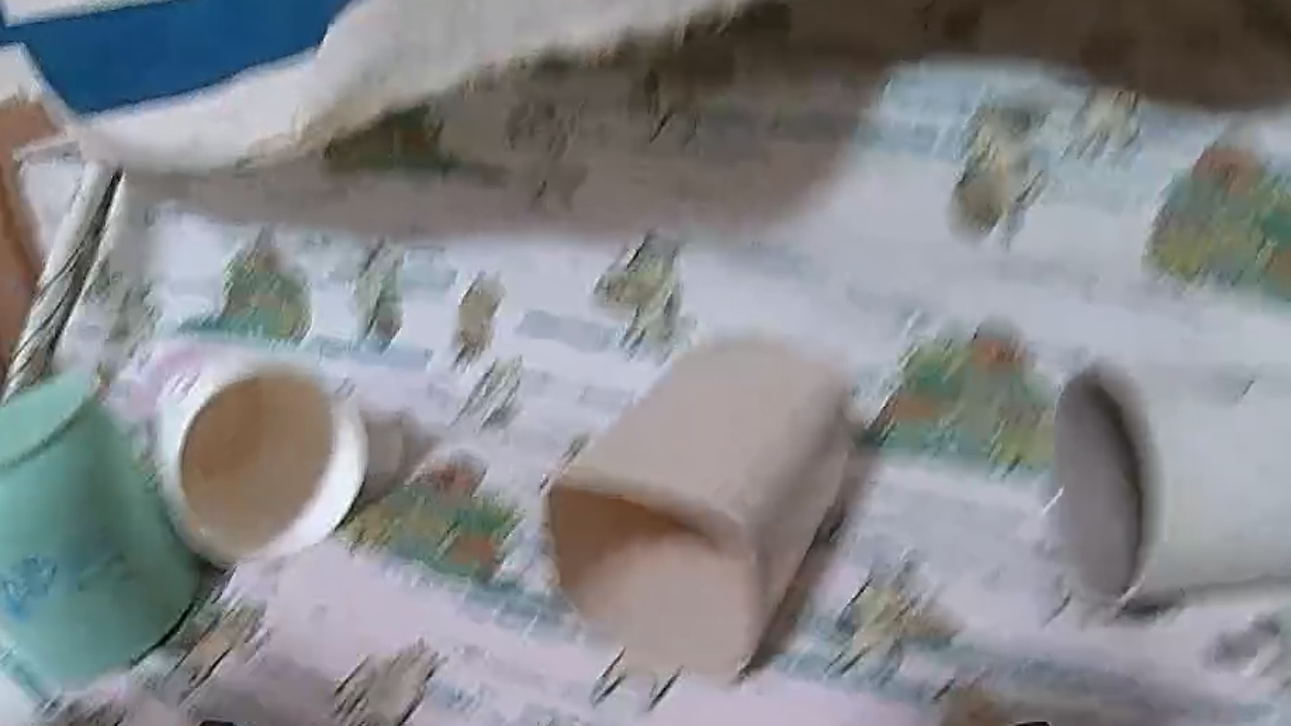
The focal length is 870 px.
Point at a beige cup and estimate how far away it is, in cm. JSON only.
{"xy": [701, 446], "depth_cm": 24.6}
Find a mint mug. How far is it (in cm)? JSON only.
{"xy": [68, 553], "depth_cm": 25.2}
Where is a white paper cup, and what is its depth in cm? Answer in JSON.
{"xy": [1193, 484], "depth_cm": 21.5}
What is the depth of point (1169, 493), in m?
0.214
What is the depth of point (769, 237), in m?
0.345
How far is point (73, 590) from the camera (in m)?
0.255
